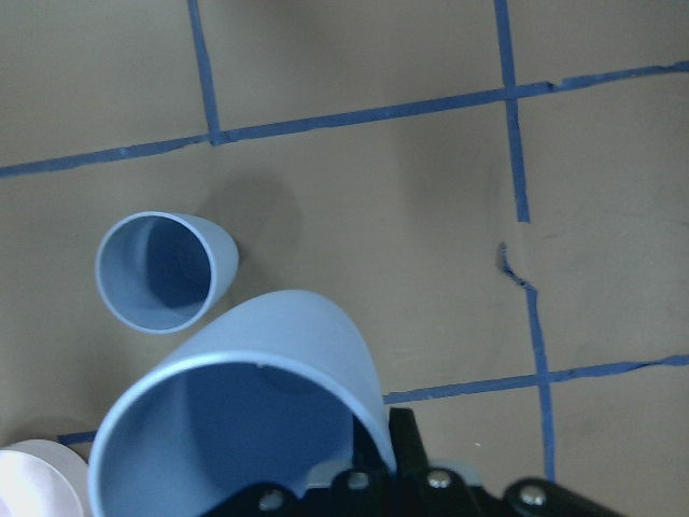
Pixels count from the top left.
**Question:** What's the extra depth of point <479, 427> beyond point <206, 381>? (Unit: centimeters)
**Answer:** 23.5 cm, approximately.

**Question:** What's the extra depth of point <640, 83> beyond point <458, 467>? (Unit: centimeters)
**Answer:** 27.3 cm, approximately.

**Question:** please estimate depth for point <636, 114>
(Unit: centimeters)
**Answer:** I'd estimate 39.6 cm.

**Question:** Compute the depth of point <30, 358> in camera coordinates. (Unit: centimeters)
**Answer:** Point <30, 358> sits about 43.2 cm away.

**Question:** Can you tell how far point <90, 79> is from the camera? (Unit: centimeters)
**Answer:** About 40.4 cm.

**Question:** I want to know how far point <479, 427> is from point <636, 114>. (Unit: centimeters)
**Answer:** Roughly 28.7 cm in a straight line.

